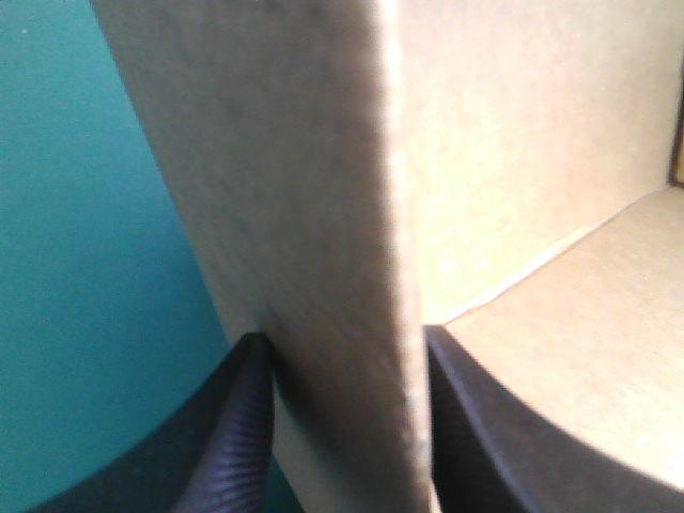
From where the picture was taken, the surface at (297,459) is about 15.0 cm away.
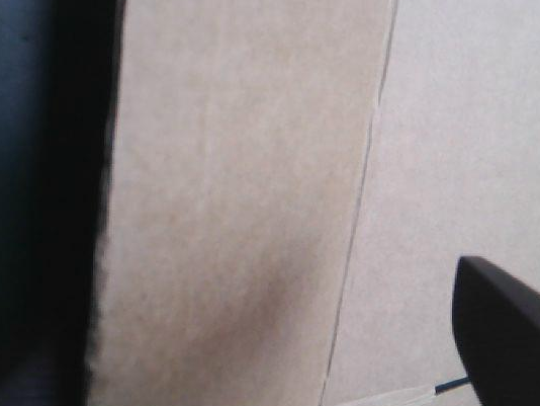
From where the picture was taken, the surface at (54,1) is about 10.1 cm away.
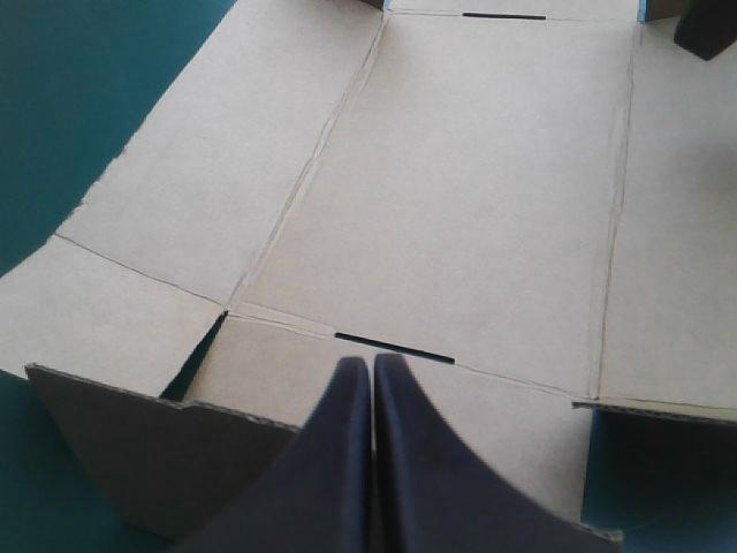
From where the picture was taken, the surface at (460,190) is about 32.0 cm away.
